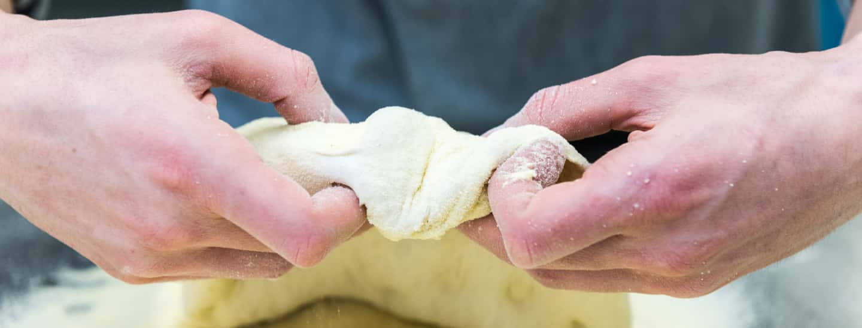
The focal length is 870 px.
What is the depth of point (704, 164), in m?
0.344
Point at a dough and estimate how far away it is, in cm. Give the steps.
Pixel: (399, 166)
Edge pixels: (239, 130), (577, 174)
Size in the image = sqrt((577 - 239)**2 + (174 - 130)**2) = 341 px
True size ~ 15.0 cm
Distance from the camera = focal length * true size / size in the image = 870 * 15.0 / 341 = 38.3 cm
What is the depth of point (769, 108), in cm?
36.5
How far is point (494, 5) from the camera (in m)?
0.451
